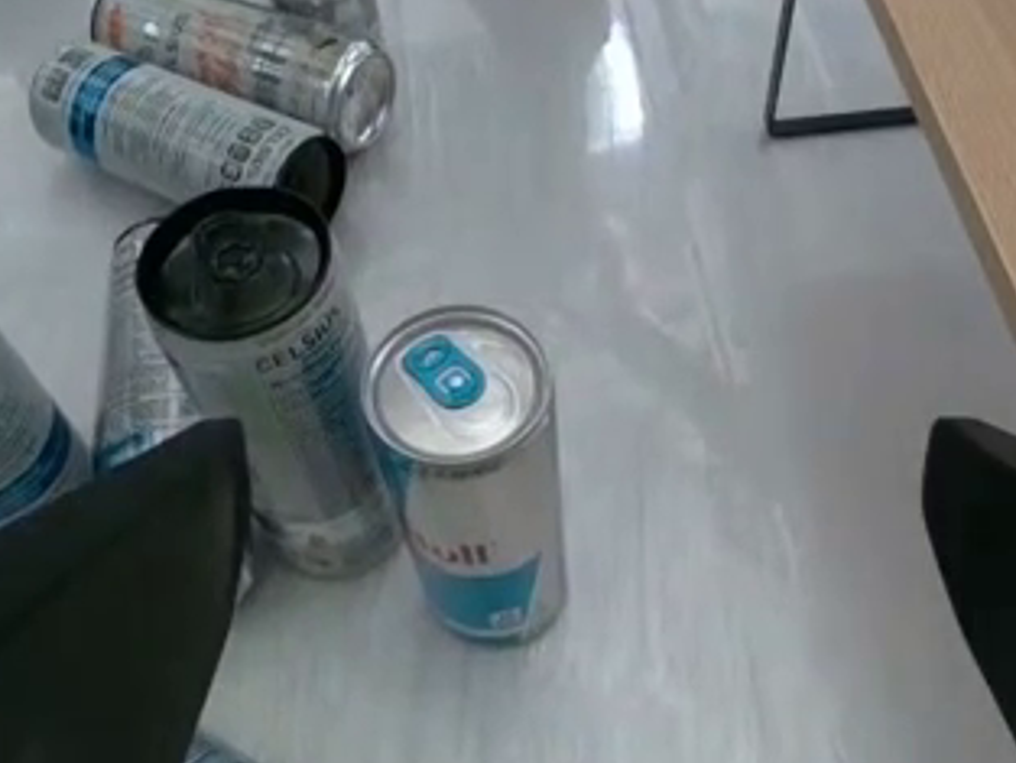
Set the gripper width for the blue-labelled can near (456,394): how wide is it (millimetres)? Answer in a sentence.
My estimate is 46 mm.
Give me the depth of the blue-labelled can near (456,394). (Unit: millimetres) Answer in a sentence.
I'd say 282 mm.
